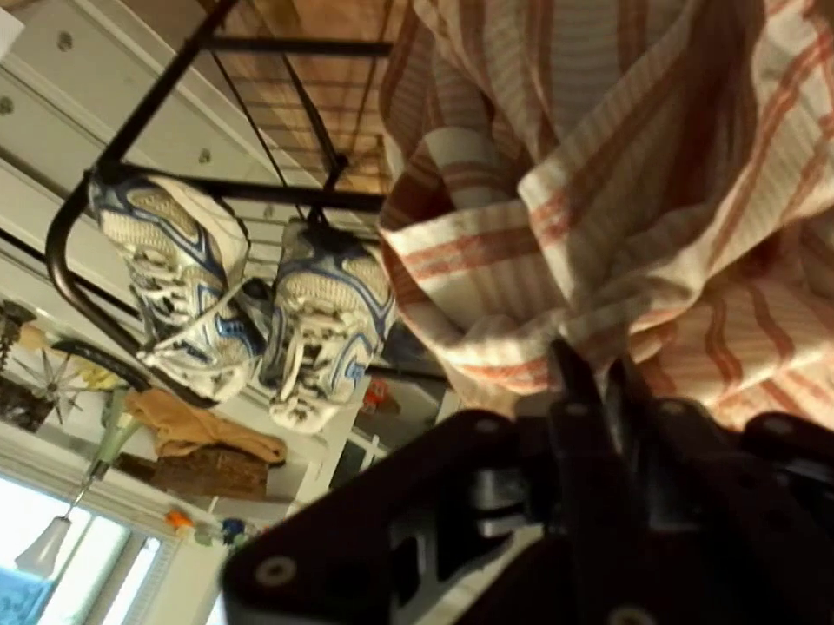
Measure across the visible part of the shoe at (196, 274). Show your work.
Real span ≈ 9.4 cm
Edges: (135, 295), (245, 259)
Span in the image = sqrt((245 - 135)^2 + (295 - 259)^2) = 116 px
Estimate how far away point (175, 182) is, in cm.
45.5
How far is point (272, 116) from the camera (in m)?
0.844
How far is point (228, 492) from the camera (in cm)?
190.6
